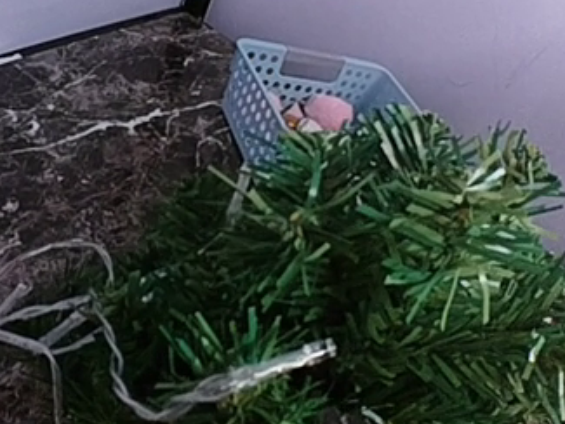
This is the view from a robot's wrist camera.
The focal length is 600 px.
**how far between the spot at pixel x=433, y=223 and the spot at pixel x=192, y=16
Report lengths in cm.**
75.1

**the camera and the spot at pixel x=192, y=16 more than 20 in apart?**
yes

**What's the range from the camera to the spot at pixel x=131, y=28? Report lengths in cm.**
71.6

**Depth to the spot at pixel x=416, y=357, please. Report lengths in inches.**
5.8

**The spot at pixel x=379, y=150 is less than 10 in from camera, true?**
yes

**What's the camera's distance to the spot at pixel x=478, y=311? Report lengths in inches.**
5.5

